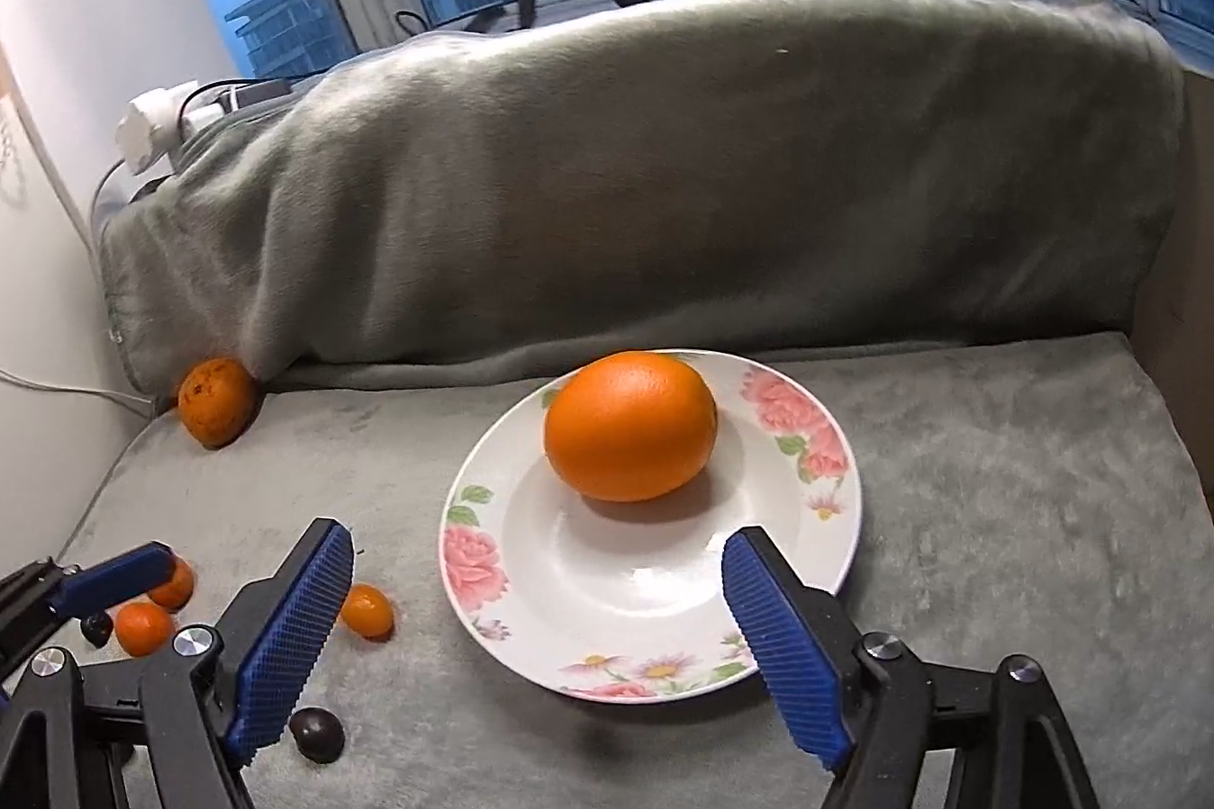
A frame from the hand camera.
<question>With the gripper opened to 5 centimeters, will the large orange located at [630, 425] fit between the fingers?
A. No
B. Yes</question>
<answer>A</answer>
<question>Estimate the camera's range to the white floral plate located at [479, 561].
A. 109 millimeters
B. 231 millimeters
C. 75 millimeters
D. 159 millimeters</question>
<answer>B</answer>
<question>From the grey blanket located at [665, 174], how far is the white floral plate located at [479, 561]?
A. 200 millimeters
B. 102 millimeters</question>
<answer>A</answer>
